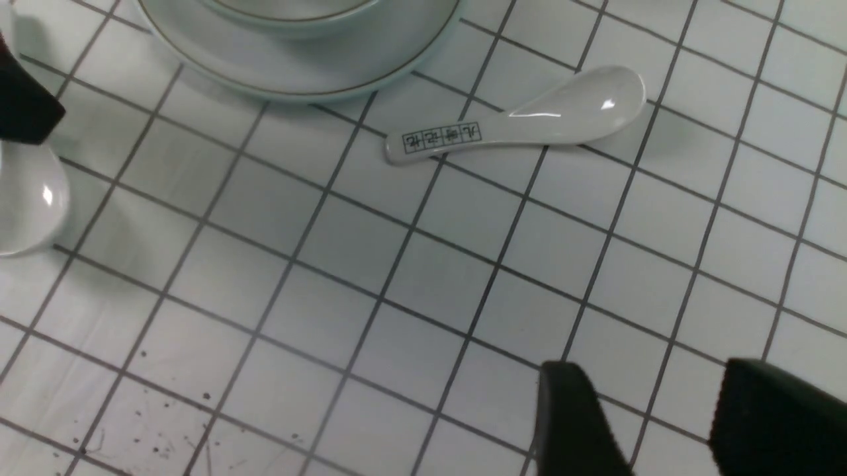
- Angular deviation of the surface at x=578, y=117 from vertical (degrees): 63°
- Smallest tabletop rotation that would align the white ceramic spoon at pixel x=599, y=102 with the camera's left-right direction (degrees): 7°
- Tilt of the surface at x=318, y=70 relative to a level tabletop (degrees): 1°
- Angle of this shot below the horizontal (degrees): 76°
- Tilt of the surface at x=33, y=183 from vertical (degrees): 89°
